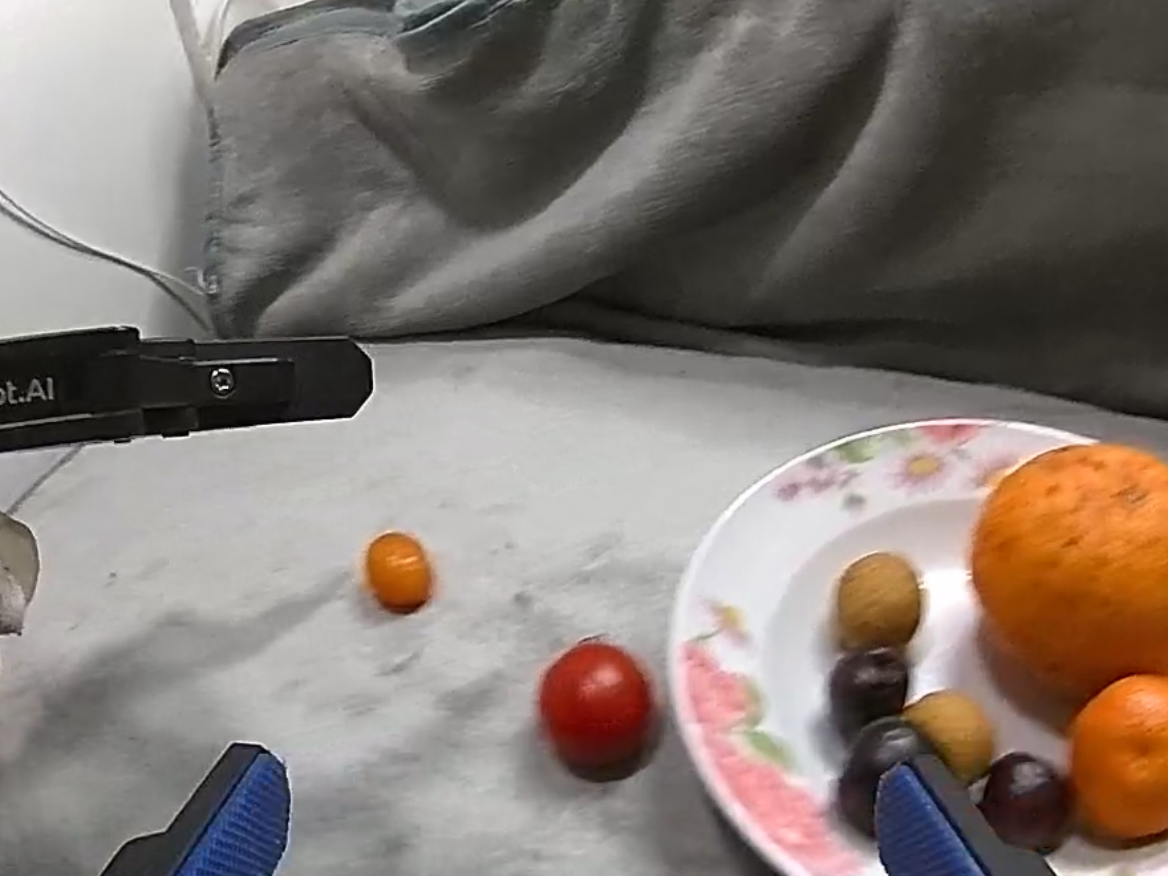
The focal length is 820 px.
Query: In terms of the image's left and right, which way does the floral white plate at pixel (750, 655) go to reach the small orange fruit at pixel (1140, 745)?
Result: Right.
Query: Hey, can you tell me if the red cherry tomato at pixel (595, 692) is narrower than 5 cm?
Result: Yes.
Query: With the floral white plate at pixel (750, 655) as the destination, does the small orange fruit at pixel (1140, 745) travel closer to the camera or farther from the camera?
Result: Farther.
